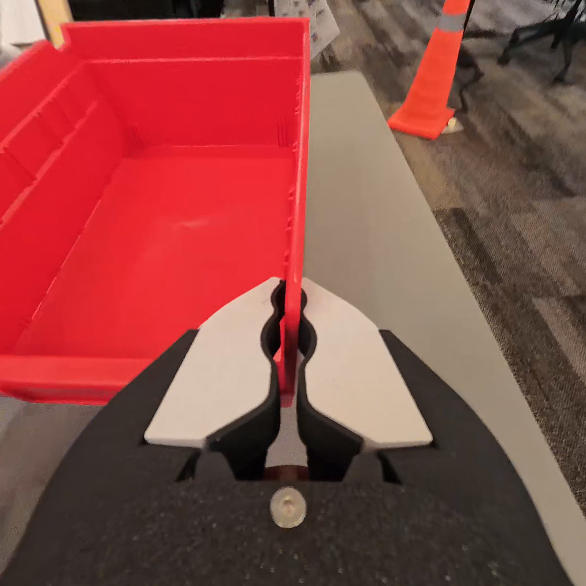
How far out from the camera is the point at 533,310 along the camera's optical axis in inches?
40.13

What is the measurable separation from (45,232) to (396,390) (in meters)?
0.274

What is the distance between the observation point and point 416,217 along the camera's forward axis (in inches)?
13.05

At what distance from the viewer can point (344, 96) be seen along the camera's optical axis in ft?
1.670

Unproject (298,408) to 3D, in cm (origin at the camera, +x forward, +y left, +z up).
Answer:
(7.7, -0.1, -3.0)

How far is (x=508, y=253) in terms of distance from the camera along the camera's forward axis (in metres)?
1.164

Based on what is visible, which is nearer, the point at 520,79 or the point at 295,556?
the point at 295,556

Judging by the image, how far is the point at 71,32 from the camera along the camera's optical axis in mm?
259

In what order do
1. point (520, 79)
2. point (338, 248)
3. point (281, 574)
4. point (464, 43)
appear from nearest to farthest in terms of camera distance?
point (281, 574) < point (338, 248) < point (520, 79) < point (464, 43)

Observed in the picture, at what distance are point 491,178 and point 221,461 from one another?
176.4 centimetres

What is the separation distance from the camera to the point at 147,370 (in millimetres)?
78

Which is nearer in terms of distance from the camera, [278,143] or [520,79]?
[278,143]

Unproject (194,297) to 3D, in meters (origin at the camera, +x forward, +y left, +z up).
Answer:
(0.224, 0.075, -0.003)

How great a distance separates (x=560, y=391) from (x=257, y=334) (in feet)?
3.758

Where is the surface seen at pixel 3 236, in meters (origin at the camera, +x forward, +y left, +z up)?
(0.197, 0.193, 0.038)

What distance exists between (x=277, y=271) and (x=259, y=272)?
0.047 ft

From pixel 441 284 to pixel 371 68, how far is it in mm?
2559

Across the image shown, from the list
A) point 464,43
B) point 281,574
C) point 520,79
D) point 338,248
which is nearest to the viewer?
point 281,574

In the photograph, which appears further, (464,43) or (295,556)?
(464,43)

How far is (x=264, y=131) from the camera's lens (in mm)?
316

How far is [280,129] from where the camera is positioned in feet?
1.024

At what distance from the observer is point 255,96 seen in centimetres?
29.1

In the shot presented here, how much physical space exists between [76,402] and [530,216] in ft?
5.349
